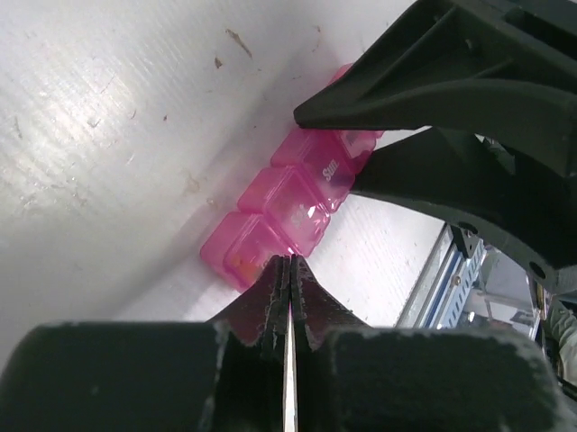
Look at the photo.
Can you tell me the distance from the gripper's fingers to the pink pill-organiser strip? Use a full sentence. The distance separating the pink pill-organiser strip from the fingertips is 27 millimeters.
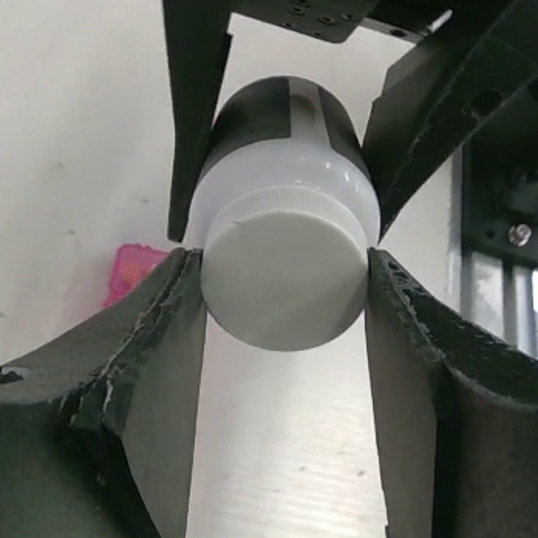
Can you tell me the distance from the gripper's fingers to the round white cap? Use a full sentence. The distance separating the round white cap from the fingertips is 13 millimeters.
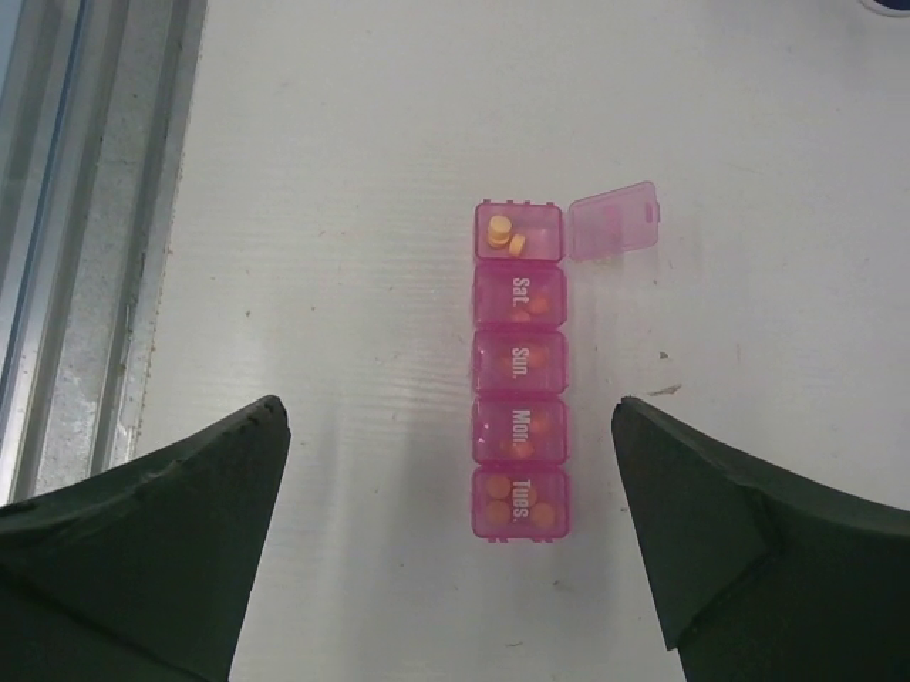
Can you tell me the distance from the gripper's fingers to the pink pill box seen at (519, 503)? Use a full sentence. The distance separating the pink pill box seen at (519, 503) from the fingertips is 84 millimeters.
